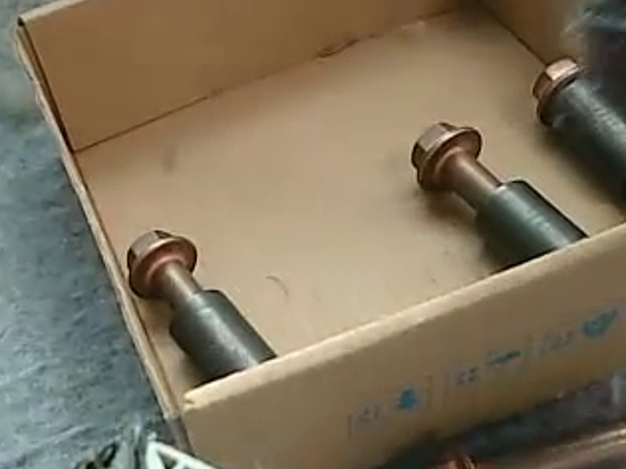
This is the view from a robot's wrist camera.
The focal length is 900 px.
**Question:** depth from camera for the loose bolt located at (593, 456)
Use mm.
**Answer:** 203

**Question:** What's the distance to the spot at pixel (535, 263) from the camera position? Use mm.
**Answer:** 181

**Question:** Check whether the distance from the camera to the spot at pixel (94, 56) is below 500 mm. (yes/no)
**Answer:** yes

